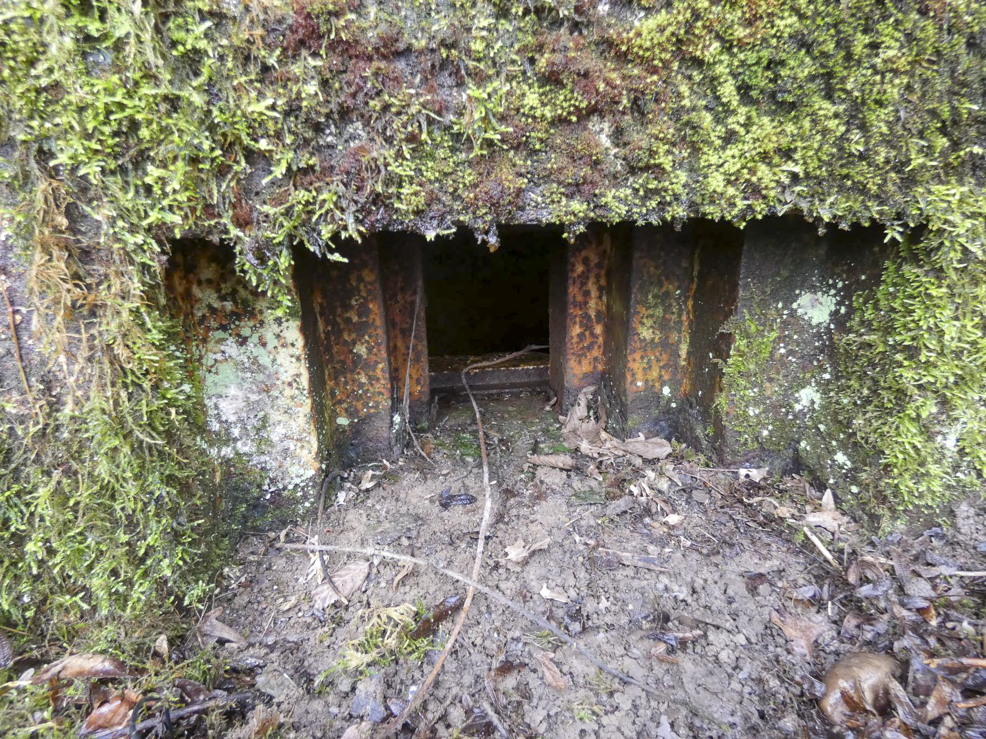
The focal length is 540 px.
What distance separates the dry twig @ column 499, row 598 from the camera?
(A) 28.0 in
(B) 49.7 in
(A) 28.0 in
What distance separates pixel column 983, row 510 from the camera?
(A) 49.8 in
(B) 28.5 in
(B) 28.5 in
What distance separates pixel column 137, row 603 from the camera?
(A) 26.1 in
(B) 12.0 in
(A) 26.1 in
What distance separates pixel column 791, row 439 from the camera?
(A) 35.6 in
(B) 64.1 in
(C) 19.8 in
(A) 35.6 in
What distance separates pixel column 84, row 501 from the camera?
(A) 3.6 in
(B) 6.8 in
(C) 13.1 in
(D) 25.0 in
(D) 25.0 in
